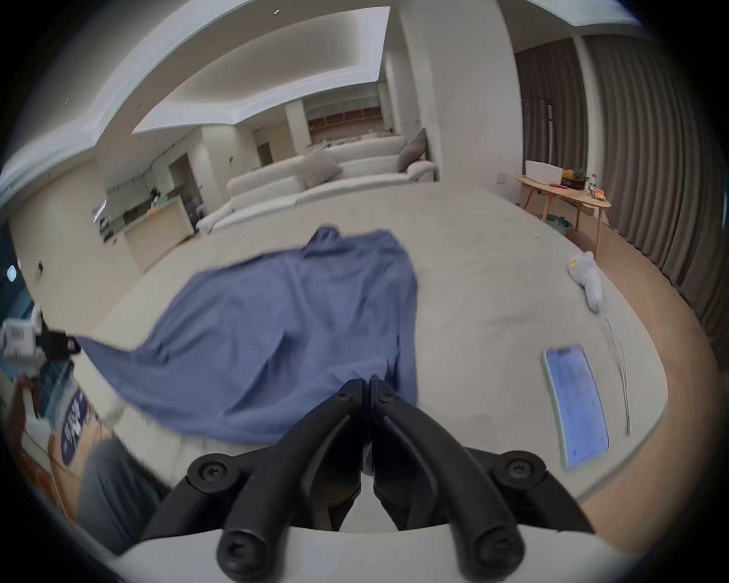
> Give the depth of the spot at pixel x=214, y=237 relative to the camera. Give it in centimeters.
96.7 cm
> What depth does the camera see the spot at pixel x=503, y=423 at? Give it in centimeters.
16.5 cm
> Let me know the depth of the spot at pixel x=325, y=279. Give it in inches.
15.1 in
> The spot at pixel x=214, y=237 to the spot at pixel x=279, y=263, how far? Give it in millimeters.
821 mm
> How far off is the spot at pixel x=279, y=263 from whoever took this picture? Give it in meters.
0.470 m
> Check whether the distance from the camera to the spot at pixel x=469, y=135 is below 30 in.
nope
